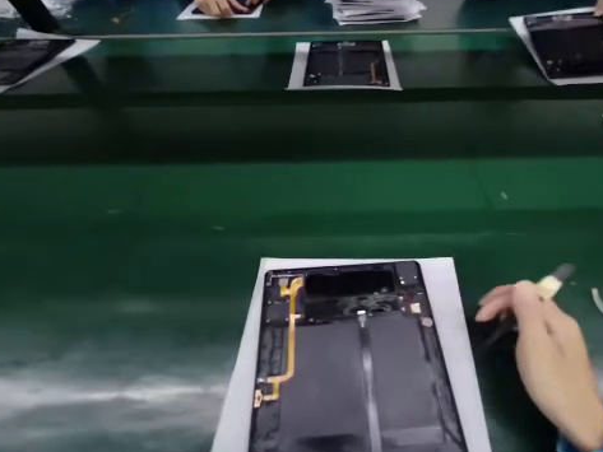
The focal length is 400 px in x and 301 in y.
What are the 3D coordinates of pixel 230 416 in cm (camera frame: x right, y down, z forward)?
(-4.9, 18.7, 37.4)

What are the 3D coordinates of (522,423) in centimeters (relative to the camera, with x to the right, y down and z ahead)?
(17.5, 20.0, 35.0)

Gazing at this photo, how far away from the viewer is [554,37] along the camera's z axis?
2.093ft

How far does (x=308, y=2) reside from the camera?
0.945 m

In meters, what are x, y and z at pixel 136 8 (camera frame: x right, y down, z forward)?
(-0.479, -0.819, 1.048)

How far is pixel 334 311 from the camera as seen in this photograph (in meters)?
0.405

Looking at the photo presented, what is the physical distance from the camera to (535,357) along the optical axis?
287mm

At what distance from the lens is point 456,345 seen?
37.4 cm

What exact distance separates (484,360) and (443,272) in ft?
0.325

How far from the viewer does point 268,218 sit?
492 millimetres

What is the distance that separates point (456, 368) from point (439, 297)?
0.073m

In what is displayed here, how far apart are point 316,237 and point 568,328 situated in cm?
25.9

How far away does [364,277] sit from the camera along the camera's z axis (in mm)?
418

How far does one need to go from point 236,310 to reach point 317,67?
55.9cm

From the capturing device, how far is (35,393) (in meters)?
0.415

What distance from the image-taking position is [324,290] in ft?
1.367
